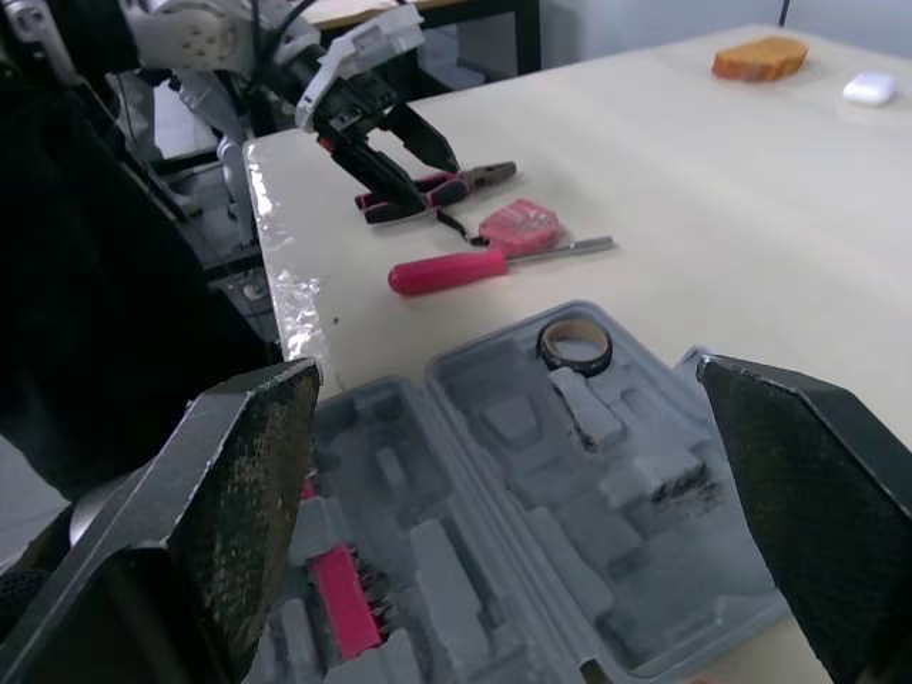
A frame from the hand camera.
<question>Width of the dark tape roll please.
(A) 66 mm
(B) 19 mm
(C) 28 mm
(D) 43 mm</question>
<answer>(D) 43 mm</answer>
<question>Estimate the distance that separates the pliers near <442, 188> and the dark tape roll near <574, 328>.
(A) 320 mm
(B) 99 mm
(C) 216 mm
(D) 146 mm</question>
<answer>(C) 216 mm</answer>
<question>closer to camera: the red screwdriver or the dark tape roll?
(A) the dark tape roll
(B) the red screwdriver</question>
<answer>(A) the dark tape roll</answer>
